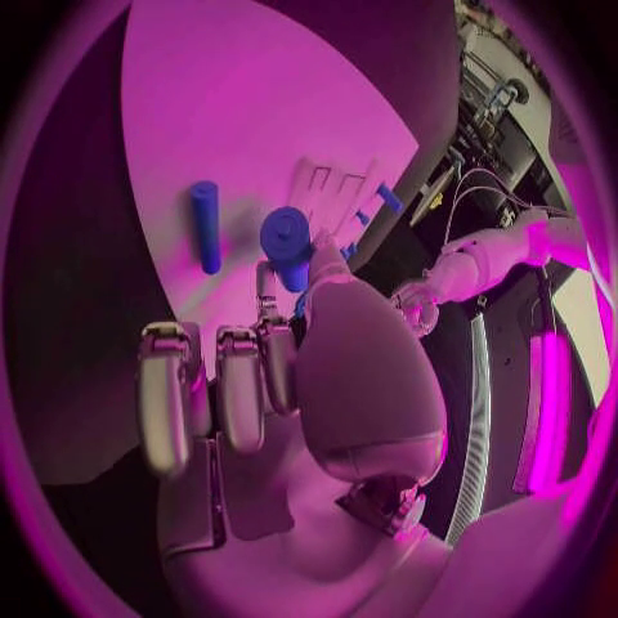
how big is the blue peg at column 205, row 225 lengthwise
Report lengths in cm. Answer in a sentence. In the real world, the longest dimension of the blue peg at column 205, row 225 is about 4.8 cm.
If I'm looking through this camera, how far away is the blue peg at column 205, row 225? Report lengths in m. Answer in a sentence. The blue peg at column 205, row 225 lies at roughly 0.077 m from the camera.
